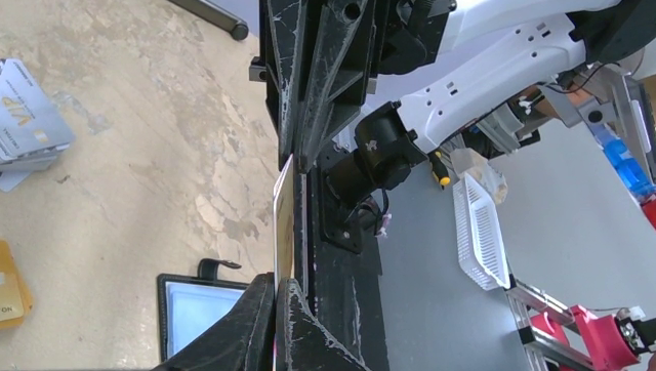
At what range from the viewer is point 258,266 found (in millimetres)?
466

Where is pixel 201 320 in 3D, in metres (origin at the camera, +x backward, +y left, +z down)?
(-0.370, 0.110, 0.117)

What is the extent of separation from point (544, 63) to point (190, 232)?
0.403 m

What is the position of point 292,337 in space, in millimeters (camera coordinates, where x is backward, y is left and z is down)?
(-89, 7, 32)

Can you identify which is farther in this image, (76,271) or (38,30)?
(38,30)

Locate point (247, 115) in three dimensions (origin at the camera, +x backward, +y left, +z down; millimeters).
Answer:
(-601, 110, -95)

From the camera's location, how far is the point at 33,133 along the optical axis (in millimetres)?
330

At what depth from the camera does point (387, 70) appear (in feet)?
1.194

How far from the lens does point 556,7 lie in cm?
40.5

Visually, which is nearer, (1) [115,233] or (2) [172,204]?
(1) [115,233]

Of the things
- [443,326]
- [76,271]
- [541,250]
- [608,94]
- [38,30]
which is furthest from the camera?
[541,250]

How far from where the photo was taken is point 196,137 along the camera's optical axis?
0.504 m

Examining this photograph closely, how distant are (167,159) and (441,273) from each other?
1.603ft

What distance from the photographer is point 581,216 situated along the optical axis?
2624mm

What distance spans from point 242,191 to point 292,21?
0.316m

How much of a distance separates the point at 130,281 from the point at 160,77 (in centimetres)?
26.6

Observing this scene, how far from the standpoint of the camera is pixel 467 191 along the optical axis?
93.3 centimetres

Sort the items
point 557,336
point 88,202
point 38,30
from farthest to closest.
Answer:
point 557,336 → point 38,30 → point 88,202

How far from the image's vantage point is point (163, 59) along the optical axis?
0.537 m

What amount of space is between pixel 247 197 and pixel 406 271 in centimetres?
28.4

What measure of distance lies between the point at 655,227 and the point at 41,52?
2920 mm

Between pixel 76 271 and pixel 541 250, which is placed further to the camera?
pixel 541 250

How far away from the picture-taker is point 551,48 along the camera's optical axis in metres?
0.474
